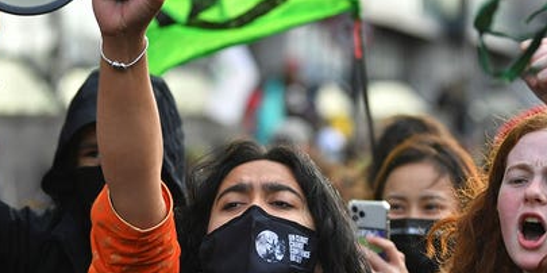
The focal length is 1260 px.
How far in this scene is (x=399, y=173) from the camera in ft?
14.3

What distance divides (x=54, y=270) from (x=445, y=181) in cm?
143

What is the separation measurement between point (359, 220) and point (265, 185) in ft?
2.39

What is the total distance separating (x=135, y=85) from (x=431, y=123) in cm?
270

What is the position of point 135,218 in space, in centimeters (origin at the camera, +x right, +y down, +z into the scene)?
(-28, 16, 252)

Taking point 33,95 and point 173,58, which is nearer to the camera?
point 173,58

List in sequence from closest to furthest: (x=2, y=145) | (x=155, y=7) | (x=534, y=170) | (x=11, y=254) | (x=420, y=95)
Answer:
(x=155, y=7) → (x=534, y=170) → (x=11, y=254) → (x=2, y=145) → (x=420, y=95)

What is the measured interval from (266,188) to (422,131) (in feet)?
6.83

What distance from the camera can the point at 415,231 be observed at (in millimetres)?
4087

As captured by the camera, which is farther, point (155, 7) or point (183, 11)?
point (183, 11)

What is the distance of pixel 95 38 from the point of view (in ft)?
55.3

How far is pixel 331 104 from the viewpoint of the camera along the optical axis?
26.2m

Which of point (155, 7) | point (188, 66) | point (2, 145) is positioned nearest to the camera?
point (155, 7)

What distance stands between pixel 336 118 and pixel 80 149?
15.2 meters

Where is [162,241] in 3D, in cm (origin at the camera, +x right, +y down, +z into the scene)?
(-22, 21, 255)

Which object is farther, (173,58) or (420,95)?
(420,95)

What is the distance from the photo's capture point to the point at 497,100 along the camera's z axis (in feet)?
119

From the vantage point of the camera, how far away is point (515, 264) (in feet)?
9.95

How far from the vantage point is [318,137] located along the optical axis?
1317cm

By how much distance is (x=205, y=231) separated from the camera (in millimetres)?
3048

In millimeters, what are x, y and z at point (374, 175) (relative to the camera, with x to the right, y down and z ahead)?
(388, 148, 4837)

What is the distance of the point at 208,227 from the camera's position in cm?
299

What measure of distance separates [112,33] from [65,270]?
4.23 feet
